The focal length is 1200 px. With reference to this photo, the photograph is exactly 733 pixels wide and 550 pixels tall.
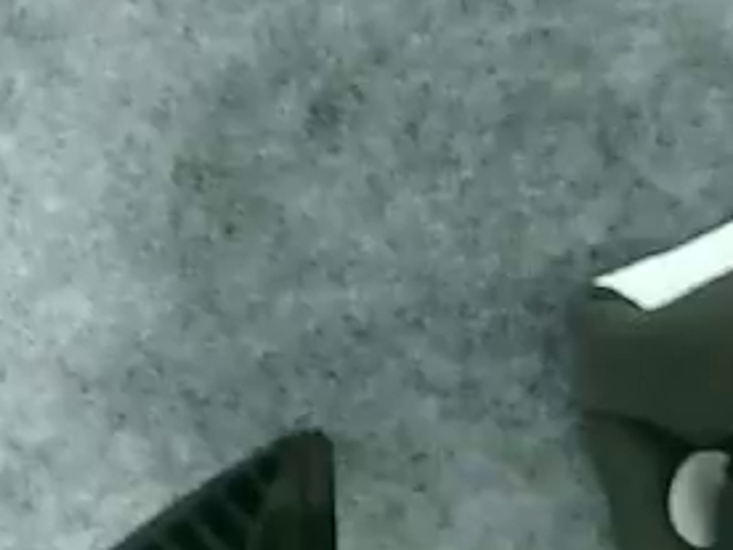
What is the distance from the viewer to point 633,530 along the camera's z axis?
117 mm

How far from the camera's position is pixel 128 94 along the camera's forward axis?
0.404 ft

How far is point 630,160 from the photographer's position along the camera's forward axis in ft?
0.398

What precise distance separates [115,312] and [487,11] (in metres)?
0.049

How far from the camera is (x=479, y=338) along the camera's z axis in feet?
0.411

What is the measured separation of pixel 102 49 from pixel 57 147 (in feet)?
0.037

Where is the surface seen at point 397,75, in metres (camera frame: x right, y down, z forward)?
(0.003, -0.020, 0.121)

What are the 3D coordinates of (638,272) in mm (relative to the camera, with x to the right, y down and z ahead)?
(27, 0, 117)

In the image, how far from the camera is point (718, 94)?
120 mm

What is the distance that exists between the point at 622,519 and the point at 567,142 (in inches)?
1.51

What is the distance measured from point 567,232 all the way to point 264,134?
0.107 feet

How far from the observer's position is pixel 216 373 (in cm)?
12.7

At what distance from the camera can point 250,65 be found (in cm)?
12.2

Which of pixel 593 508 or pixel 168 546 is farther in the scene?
pixel 593 508

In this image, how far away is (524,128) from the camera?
4.78 inches

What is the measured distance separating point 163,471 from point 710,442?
0.187 feet

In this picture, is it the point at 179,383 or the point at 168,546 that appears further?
the point at 179,383

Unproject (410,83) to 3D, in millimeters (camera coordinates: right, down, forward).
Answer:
(4, -19, 121)

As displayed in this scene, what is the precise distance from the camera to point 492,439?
0.416 feet
